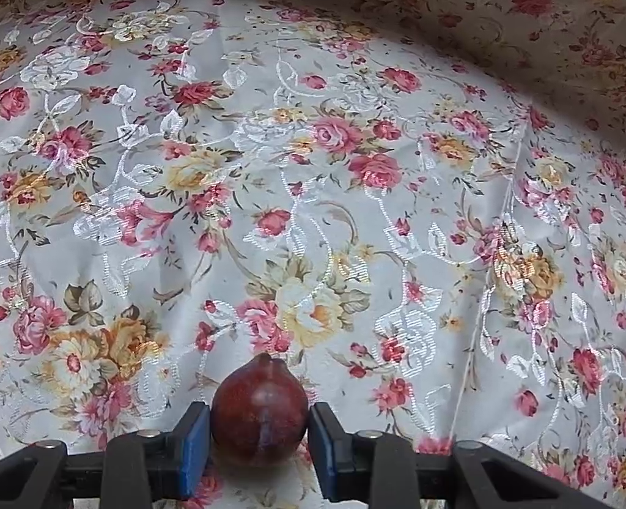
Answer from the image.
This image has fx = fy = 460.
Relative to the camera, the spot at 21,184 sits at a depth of 19 cm.
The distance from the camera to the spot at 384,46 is 30 cm.
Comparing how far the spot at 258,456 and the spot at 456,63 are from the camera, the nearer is the spot at 258,456.
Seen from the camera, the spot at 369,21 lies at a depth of 31 cm.
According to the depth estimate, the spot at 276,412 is 13 cm from the camera.
